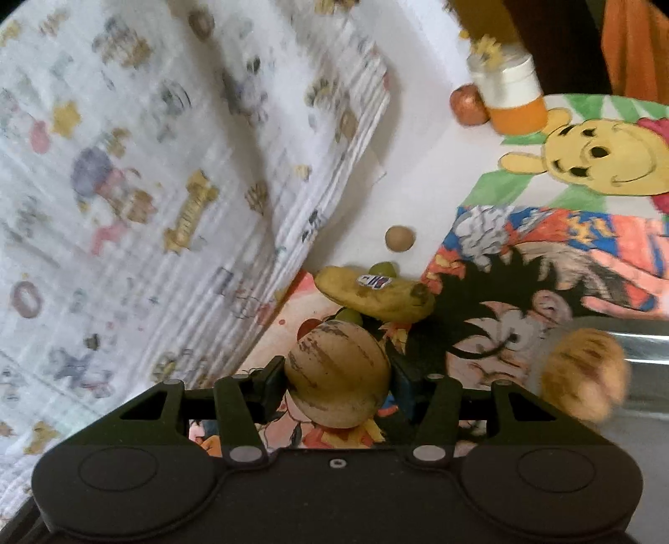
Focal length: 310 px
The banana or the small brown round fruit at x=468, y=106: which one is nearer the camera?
banana
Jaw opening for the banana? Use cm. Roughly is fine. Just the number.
3
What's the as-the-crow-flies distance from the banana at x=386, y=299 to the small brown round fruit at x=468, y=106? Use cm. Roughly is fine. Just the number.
31
